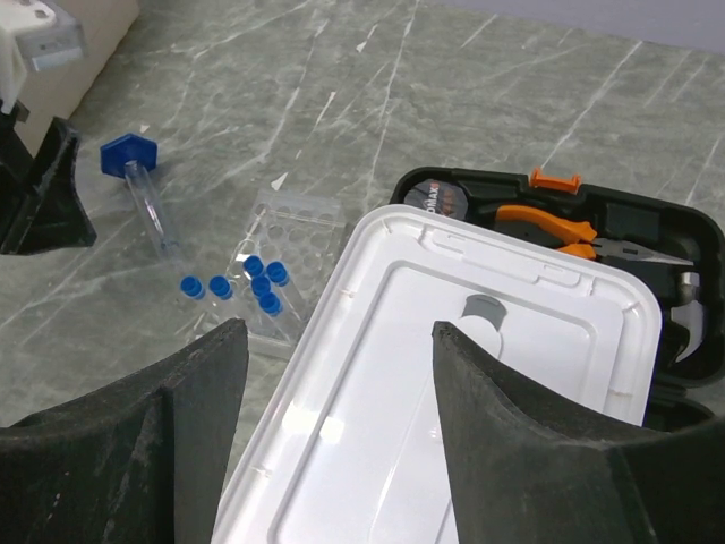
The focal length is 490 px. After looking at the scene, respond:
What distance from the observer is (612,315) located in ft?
1.101

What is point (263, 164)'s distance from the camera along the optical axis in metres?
0.482

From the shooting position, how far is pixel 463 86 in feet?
1.634

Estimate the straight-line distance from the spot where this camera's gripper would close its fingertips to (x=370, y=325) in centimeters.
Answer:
20.8

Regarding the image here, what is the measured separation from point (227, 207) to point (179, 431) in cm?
39.4

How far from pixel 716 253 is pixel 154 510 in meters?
0.408

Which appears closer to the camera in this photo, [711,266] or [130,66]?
[711,266]

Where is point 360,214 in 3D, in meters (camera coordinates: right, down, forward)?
(-0.002, -0.052, 0.444)

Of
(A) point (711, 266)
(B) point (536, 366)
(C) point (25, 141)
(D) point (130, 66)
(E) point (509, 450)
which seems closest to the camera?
(E) point (509, 450)

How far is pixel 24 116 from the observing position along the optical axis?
12.32 inches

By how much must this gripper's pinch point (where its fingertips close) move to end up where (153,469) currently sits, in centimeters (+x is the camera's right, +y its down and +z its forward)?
(-2.7, 1.5, -6.8)

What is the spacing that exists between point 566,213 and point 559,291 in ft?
0.253

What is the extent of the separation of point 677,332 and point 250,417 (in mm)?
314

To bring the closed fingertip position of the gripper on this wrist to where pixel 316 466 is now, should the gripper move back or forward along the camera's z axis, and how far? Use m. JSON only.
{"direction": "forward", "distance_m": 0.170}

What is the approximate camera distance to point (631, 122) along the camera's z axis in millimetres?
456

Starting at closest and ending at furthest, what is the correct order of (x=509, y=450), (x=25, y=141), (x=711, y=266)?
(x=509, y=450) < (x=711, y=266) < (x=25, y=141)

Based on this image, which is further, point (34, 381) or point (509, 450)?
point (34, 381)

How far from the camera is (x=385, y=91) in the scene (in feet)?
1.666

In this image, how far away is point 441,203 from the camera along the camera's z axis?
15.99 inches

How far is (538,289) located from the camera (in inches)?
13.82

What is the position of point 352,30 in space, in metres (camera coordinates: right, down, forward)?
(-0.011, -0.275, 0.555)

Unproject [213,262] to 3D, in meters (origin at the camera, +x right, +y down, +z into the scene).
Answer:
(-0.134, -0.009, 0.440)

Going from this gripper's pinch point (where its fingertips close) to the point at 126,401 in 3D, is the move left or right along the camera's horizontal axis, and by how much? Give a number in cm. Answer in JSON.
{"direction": "left", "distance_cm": 3.3}

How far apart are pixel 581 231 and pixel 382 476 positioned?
0.236 meters

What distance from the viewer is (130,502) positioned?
0.073 m

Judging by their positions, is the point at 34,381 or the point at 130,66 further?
the point at 130,66

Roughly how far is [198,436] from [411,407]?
24.2cm
